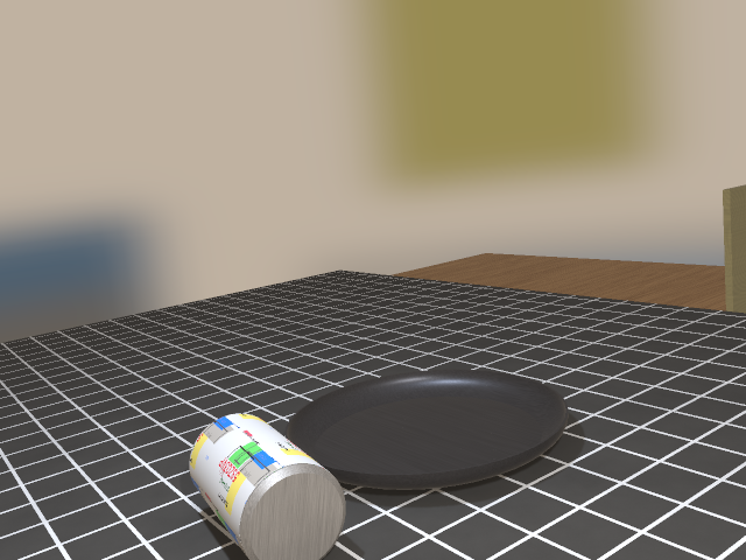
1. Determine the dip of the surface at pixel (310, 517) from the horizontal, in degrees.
90°.
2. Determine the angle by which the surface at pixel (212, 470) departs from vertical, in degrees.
31°.
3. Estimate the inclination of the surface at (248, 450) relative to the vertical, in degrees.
74°.
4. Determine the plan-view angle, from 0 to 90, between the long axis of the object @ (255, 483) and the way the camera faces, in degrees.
28°.
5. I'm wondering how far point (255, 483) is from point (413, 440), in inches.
8.0 in.
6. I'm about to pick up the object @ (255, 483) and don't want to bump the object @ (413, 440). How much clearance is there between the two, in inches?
0.5 in.
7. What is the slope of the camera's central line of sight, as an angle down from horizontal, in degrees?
10°.
